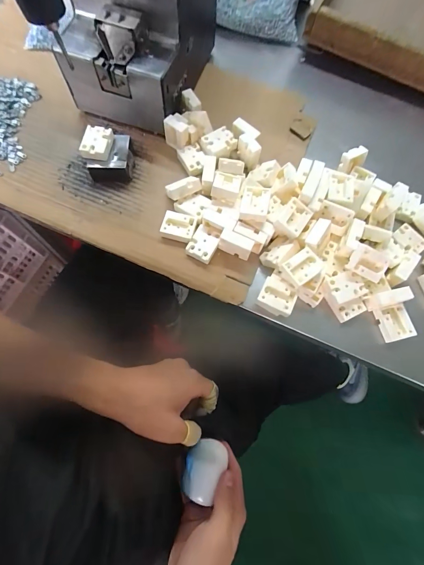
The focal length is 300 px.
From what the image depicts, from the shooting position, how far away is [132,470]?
0.945ft

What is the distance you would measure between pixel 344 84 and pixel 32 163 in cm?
44.0

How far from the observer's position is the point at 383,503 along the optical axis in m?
0.825

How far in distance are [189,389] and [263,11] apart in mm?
529

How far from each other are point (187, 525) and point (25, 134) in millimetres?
492

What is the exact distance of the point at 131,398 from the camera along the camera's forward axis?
281 millimetres

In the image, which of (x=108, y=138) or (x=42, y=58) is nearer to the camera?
(x=108, y=138)

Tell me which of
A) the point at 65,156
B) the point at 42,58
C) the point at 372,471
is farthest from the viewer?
the point at 372,471

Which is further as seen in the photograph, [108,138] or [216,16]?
[216,16]

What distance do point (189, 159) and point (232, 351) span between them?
0.779m

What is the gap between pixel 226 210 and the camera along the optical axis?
317 millimetres

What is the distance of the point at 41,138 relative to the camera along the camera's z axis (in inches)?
14.60

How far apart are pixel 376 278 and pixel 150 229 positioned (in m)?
0.247

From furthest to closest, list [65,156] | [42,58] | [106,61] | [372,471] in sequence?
[372,471]
[42,58]
[65,156]
[106,61]

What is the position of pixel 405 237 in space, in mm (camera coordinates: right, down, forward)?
(221, -52, 337)

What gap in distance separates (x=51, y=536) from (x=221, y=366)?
2.605ft

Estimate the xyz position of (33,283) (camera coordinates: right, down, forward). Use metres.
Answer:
(-0.502, 0.003, 0.832)

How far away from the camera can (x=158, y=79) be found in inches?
11.96

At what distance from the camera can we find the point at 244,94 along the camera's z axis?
447 millimetres

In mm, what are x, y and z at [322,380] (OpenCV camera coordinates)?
(352, 310, 939)

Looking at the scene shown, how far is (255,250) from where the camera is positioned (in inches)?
13.16

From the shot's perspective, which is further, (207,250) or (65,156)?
(65,156)

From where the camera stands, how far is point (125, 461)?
289 millimetres
